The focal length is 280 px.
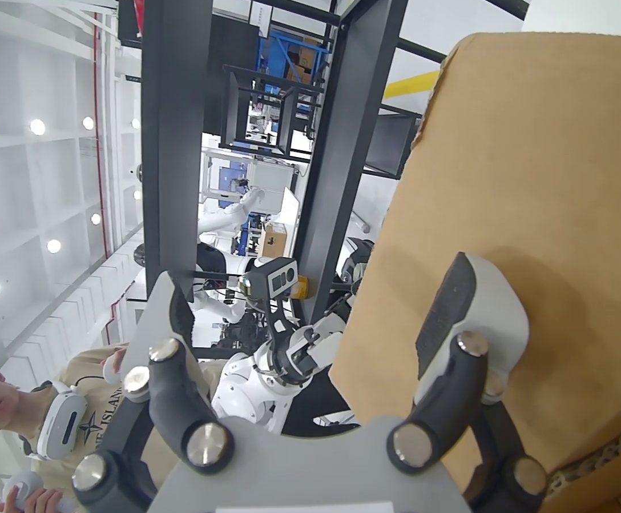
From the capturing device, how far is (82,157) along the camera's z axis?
4262mm

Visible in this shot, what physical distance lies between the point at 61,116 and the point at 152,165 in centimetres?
504.0

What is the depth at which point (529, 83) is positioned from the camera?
0.319 ft

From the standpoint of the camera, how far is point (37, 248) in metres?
3.728

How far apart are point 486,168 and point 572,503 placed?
0.449 feet

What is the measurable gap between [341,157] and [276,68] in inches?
111.88

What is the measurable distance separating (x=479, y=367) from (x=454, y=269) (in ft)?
0.114

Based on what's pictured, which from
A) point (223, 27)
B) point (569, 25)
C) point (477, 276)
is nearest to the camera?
point (477, 276)

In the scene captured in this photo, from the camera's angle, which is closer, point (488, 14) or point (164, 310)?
point (164, 310)

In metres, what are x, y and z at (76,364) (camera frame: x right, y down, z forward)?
(-0.692, 0.323, 0.820)

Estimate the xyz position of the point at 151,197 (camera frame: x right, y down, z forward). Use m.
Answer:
(-0.264, -0.093, 0.453)

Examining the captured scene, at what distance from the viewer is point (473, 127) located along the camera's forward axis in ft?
0.386

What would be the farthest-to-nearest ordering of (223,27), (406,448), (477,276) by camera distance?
1. (223,27)
2. (477,276)
3. (406,448)

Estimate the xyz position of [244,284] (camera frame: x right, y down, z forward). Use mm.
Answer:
(-80, 36, 329)

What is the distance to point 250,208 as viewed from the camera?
1.411 metres

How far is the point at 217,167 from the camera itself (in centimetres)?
340.4

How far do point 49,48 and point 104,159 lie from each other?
1.603 meters

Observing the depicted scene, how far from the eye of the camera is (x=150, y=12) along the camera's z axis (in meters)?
0.346

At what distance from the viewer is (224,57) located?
2.475m

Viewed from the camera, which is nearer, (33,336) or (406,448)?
(406,448)

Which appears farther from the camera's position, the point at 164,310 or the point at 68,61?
the point at 68,61

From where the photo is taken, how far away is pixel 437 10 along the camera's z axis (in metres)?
1.319

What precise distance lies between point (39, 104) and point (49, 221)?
1574 mm
